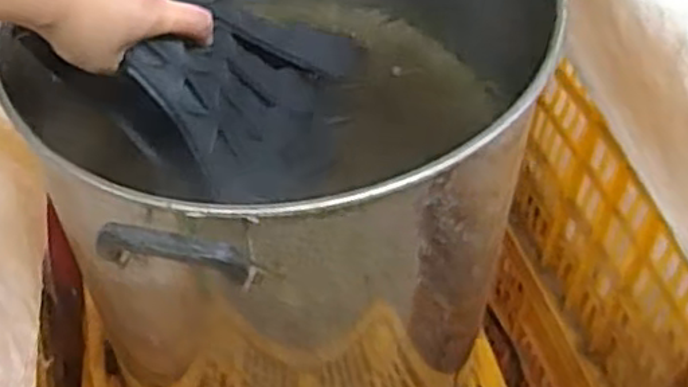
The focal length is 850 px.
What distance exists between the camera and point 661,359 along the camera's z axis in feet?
2.918

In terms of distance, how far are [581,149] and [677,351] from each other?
21.6 cm

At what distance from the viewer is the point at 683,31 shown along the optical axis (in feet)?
2.384

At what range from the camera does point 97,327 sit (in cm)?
93.3

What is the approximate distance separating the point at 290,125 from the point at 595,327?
1.624 feet

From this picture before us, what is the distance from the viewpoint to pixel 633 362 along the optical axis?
93.5 cm

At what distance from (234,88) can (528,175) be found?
571mm

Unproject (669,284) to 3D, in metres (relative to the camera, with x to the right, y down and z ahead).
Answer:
(0.281, 0.080, 0.839)

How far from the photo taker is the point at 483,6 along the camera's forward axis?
73.3 cm

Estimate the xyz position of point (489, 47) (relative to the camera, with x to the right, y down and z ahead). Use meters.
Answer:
(0.116, -0.122, 0.744)

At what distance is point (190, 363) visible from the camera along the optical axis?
35.63 inches

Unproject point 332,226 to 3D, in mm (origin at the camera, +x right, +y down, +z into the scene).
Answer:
(-9, 18, 484)

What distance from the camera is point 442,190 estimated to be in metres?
0.513

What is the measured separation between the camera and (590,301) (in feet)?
3.245

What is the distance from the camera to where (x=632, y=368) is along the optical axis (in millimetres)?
938

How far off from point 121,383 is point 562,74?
577 mm

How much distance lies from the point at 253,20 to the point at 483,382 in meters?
0.525
